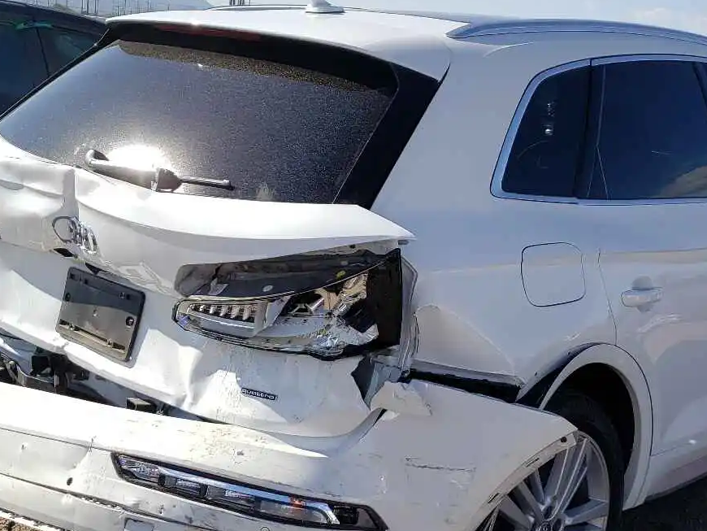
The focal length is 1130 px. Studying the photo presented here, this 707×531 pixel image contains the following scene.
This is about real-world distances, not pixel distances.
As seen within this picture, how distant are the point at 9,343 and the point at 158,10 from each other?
4.13 ft

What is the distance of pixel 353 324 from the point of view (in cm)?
254

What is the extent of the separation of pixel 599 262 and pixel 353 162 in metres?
0.87

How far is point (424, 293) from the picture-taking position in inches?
105

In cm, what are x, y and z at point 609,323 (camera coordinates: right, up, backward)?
(73, -16, -320)

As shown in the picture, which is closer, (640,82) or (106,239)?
(106,239)

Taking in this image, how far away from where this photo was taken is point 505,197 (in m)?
3.02

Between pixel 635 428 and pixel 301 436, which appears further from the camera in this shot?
pixel 635 428

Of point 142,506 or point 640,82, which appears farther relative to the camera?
point 640,82

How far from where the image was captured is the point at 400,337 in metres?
2.61

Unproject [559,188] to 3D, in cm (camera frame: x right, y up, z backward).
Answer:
(60, 22, -325)

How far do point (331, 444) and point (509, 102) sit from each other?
1.14 metres

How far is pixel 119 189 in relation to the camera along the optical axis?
284cm

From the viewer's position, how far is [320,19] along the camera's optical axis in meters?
3.30

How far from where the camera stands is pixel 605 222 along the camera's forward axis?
3.30 meters

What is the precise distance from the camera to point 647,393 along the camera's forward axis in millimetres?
3443

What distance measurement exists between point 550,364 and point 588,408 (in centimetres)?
31

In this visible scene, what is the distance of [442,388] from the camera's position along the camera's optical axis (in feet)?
8.71

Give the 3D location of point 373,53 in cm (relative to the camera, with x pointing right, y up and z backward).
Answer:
(5, 55, -298)

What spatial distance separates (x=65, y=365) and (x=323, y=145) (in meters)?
0.93

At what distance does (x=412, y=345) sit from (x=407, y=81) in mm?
719
